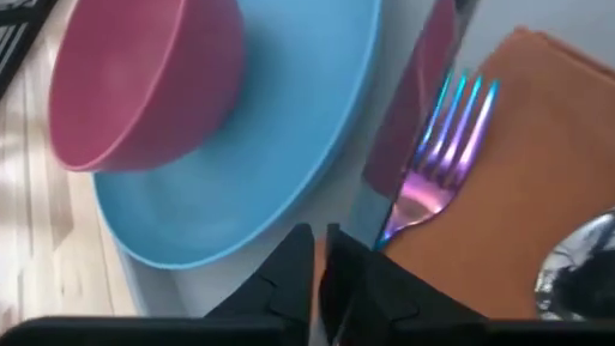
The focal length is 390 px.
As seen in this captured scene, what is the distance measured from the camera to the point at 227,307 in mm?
61

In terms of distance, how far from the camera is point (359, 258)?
0.270 ft

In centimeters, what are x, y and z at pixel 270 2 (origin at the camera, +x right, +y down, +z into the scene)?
(-2.6, -11.5, 26.1)

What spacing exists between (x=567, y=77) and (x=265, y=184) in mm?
148

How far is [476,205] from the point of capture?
0.156 m

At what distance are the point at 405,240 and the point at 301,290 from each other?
0.365 ft

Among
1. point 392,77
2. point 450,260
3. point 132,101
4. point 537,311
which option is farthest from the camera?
point 132,101

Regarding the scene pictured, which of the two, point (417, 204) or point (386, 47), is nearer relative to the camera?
point (417, 204)

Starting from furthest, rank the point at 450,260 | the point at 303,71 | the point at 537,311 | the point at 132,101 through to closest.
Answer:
the point at 132,101
the point at 303,71
the point at 450,260
the point at 537,311

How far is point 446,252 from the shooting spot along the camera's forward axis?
6.25 inches

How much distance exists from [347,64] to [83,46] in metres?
0.183

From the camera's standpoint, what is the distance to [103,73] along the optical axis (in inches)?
10.26

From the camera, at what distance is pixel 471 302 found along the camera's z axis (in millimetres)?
148

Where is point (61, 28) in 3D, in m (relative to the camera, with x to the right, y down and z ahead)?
(-0.359, -0.212, 0.539)

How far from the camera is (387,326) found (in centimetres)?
6.0

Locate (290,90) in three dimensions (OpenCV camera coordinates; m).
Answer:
(-0.011, -0.050, 0.235)

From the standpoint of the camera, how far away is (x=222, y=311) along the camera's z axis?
0.195ft

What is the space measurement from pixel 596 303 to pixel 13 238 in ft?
1.860

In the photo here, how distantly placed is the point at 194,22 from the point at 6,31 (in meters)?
0.665

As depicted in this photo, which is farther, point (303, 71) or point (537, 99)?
point (303, 71)

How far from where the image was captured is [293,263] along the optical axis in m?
0.078

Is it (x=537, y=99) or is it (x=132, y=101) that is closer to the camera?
(x=537, y=99)

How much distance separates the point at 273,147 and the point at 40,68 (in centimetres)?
52.5
